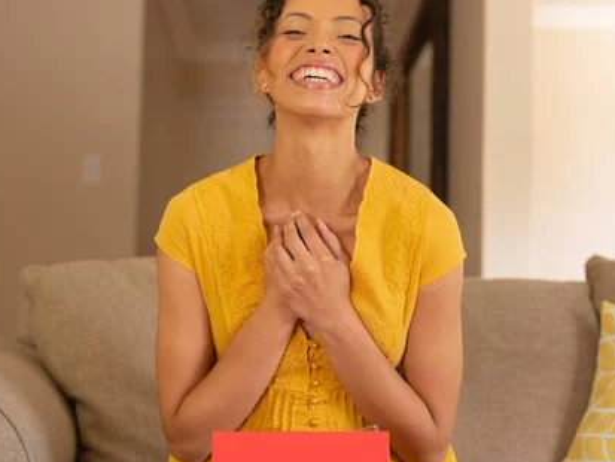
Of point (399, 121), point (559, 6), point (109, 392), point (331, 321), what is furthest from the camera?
point (559, 6)

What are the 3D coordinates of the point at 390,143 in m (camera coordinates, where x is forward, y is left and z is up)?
(4.68, -0.46, 0.48)

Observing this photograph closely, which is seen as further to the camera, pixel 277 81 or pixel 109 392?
pixel 109 392

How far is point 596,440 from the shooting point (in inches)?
51.8

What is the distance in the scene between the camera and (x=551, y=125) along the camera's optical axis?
5.18 m

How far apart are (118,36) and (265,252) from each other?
10.2 feet

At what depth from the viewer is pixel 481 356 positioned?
143 centimetres

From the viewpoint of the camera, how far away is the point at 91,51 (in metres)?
3.75

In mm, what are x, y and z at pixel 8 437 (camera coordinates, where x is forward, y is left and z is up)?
(1044, 374, -258)

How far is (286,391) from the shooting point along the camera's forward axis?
0.92 metres

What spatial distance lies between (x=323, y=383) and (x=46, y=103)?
3.13 metres

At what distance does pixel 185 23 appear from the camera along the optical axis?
5273mm

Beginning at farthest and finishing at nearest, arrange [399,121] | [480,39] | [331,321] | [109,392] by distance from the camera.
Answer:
[399,121]
[480,39]
[109,392]
[331,321]

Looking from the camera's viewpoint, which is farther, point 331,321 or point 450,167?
point 450,167

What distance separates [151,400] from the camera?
1.31m

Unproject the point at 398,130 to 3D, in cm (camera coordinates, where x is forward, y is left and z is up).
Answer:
(430, -46, 51)

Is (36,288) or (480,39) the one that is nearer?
(36,288)

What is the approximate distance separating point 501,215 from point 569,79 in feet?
9.34

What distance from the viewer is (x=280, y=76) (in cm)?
90

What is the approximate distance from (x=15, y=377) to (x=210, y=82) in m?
4.86

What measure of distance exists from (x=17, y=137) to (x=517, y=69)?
7.27ft

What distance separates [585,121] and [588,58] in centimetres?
38

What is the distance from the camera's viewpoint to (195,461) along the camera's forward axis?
93 cm
